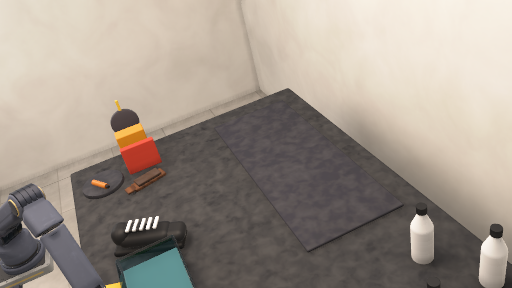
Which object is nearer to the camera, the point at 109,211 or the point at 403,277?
the point at 403,277

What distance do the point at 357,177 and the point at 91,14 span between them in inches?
98.08

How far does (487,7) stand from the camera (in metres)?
1.541

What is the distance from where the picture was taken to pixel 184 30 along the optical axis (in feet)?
12.439

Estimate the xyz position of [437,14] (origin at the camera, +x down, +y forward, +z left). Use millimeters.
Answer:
(-482, 1771, -675)

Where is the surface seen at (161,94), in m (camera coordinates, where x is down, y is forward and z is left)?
(-0.411, 3.959, 0.786)

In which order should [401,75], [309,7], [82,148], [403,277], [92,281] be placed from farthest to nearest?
[82,148], [309,7], [401,75], [403,277], [92,281]

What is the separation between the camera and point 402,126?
2304 mm

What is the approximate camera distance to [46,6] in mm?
3330

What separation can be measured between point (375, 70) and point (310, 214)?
921mm

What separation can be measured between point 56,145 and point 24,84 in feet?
1.810

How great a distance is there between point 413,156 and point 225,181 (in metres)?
0.938

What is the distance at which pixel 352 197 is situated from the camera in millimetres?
1803

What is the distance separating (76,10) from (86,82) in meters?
0.548

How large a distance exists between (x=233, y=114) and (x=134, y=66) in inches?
61.01

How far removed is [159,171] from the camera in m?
2.184

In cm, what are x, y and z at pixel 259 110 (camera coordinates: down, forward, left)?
(-17.6, 249.7, -1.8)

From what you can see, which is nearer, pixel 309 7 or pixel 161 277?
pixel 161 277

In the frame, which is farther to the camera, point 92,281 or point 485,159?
point 485,159

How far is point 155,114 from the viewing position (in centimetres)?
401.8

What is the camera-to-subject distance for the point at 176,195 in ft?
6.764

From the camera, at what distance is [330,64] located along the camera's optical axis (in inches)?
109.19

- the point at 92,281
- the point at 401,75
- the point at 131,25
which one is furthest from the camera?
the point at 131,25
